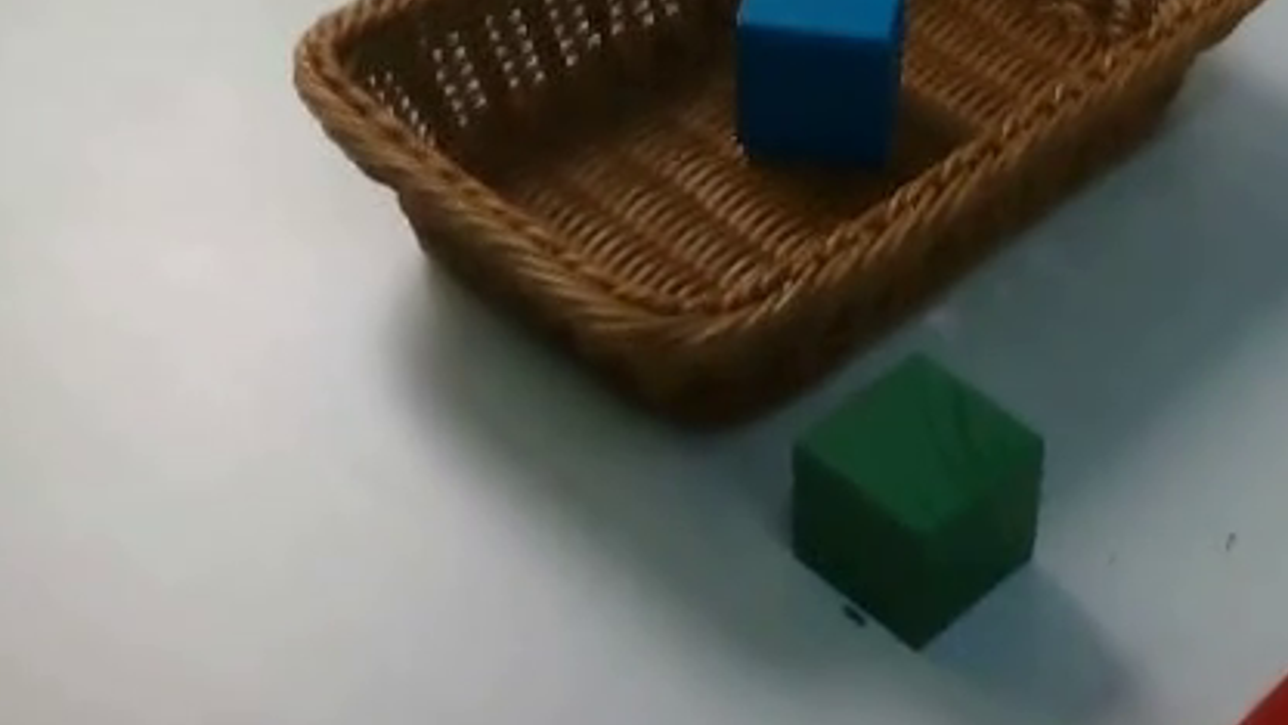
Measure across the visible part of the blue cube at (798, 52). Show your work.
Actual span ≈ 5.2 cm
Edges: (739, 48), (899, 59)
Apparent span = √((899 - 739)² + (59 - 48)²) = 160 px
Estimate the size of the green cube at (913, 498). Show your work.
Actual span ≈ 6.9 cm
Edges: (839, 591), (990, 402)
Apparent span = √((990 - 839)² + (591 - 402)²) = 242 px
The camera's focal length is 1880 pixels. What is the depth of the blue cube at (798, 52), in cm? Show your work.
Distance from the camera = focal length · actual span / apparent span = 1880 · 5.2 / 160 = 61.1 cm
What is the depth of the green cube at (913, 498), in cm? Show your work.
Distance from the camera = focal length · actual span / apparent span = 1880 · 6.9 / 242 = 53.6 cm
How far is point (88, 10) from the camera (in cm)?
70.6
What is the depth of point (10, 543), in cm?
53.7
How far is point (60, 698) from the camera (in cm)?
50.3
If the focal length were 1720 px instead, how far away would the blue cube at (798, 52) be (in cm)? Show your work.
Distance from the camera = focal length · actual span / apparent span = 1720 · 5.2 / 160 = 55.9 cm
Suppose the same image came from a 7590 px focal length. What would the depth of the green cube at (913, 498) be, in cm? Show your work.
Distance from the camera = focal length · actual span / apparent span = 7590 · 6.9 / 242 = 216.4 cm
